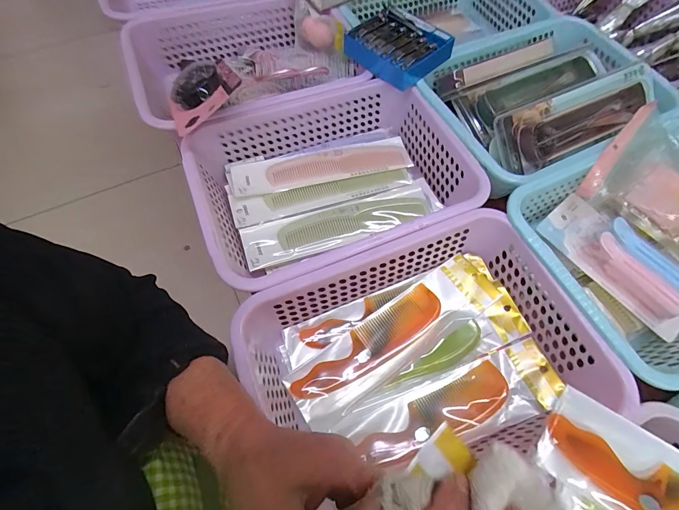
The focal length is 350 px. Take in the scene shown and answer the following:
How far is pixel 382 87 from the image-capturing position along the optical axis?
0.511 metres

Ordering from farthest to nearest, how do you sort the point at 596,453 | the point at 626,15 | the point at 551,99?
the point at 626,15
the point at 551,99
the point at 596,453

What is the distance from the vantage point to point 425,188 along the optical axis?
50.4 cm

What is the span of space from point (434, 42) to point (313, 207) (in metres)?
0.291

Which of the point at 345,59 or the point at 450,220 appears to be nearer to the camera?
the point at 450,220

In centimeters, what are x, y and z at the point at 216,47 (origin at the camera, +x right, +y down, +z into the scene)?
(-21.7, -36.4, 60.8)

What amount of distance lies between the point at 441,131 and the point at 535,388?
340mm

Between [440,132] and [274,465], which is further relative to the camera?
[440,132]

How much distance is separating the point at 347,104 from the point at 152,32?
356mm

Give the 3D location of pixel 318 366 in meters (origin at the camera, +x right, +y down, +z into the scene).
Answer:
(-0.023, 0.125, 0.388)

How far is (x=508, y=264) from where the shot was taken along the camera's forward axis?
1.355 feet

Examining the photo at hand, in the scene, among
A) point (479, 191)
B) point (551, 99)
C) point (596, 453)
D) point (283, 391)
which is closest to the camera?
point (596, 453)

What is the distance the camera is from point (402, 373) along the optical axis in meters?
0.390

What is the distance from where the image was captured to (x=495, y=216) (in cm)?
40.4

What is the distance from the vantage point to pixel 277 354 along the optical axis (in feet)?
1.311

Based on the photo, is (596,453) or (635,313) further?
(635,313)

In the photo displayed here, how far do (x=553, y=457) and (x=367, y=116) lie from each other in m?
0.479

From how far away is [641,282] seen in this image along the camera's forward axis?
1.298 feet

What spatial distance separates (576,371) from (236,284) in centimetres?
37.2

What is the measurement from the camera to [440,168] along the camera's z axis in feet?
1.594

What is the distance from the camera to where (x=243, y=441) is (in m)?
0.218

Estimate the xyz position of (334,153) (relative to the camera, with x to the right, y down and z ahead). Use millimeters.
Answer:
(-7, -149, 508)

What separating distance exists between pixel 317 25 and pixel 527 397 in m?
0.614
